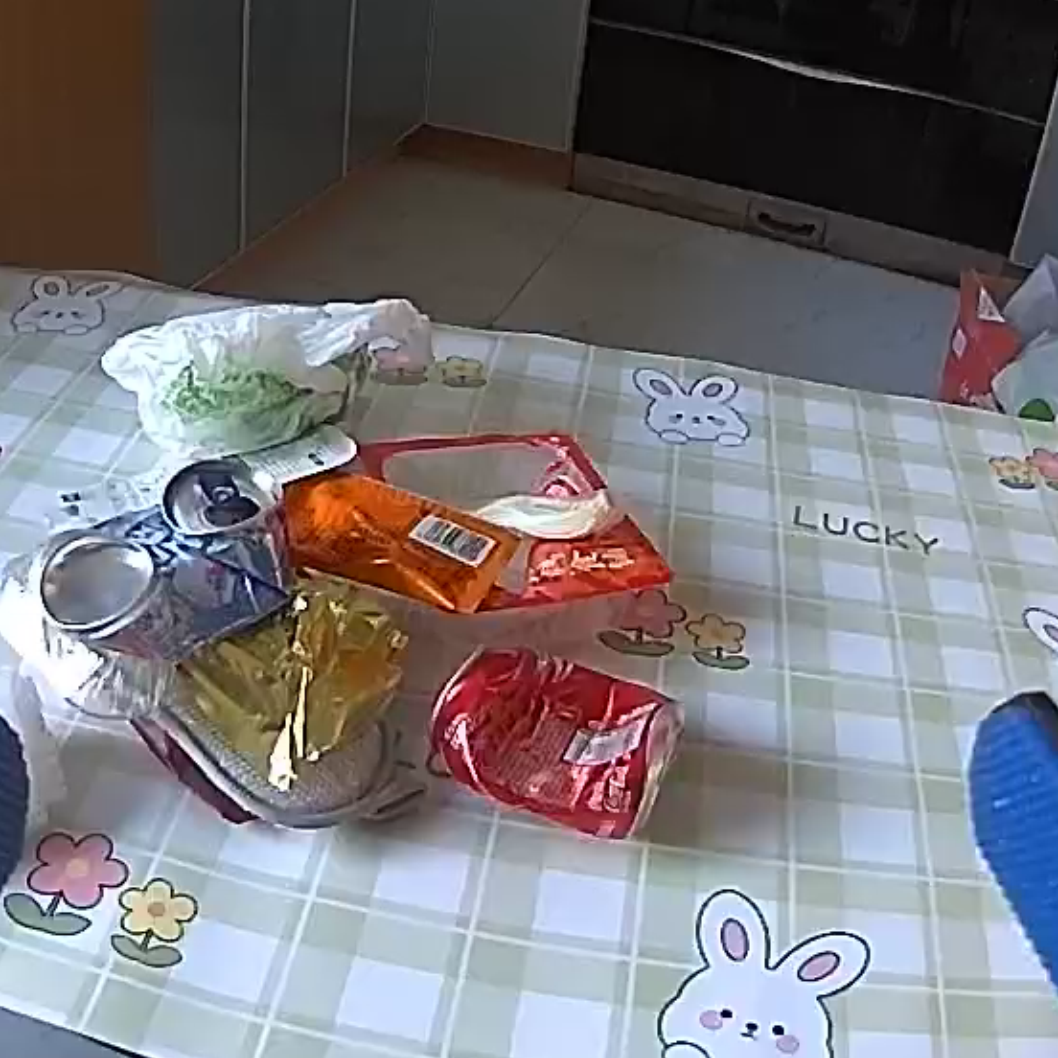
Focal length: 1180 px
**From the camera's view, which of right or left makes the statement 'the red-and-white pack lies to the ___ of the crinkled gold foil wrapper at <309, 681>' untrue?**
left

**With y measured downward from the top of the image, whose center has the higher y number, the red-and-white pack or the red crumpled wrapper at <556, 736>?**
the red crumpled wrapper

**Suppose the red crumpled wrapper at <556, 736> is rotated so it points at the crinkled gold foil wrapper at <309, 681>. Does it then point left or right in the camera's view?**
left

